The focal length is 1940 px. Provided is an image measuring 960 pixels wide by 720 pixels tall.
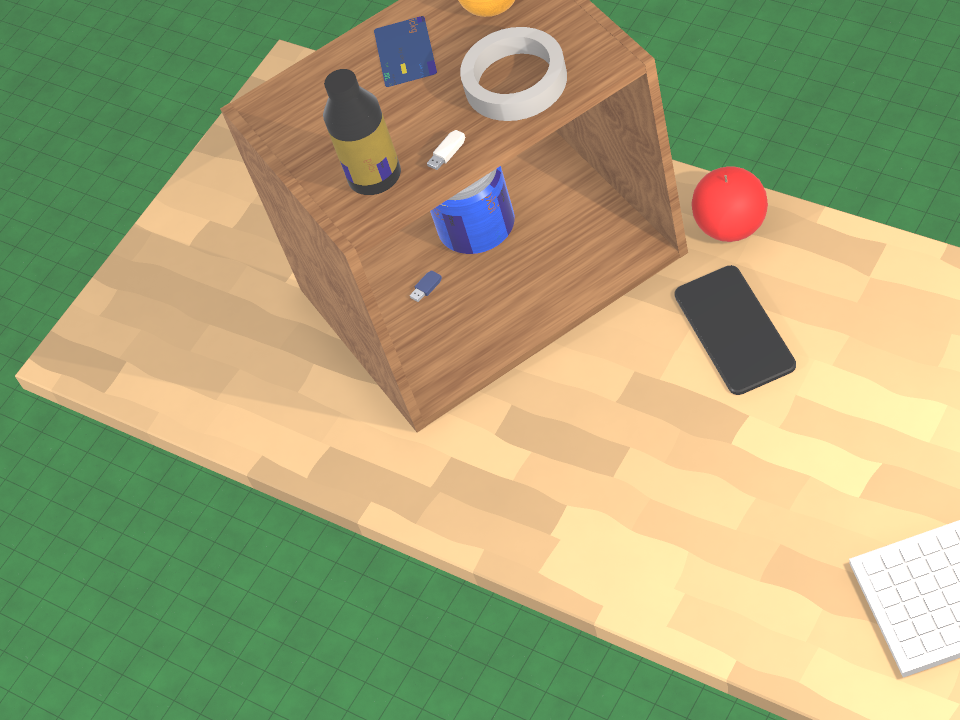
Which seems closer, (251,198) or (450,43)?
(450,43)

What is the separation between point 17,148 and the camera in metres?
3.725

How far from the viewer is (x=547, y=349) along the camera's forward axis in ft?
6.900

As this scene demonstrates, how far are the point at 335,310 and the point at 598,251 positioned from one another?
0.997 ft

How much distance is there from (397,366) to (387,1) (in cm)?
191.6

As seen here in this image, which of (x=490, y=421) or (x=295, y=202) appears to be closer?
(x=295, y=202)

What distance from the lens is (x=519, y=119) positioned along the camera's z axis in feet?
6.178

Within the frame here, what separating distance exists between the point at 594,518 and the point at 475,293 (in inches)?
12.66

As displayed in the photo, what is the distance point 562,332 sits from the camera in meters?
2.106

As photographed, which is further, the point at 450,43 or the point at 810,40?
the point at 810,40

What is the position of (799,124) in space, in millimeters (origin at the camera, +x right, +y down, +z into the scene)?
(557, -411, 3379)

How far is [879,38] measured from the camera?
3.458m

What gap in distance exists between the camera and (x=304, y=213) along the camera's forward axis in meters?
1.891

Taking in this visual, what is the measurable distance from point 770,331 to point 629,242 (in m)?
0.201

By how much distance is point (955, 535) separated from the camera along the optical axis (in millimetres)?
1864

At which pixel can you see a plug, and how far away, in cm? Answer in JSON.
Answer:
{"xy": [446, 149], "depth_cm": 186.6}

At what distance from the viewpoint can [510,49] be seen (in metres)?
1.930

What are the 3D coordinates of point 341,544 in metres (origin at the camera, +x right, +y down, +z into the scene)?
(-0.219, 0.292, 3.064)
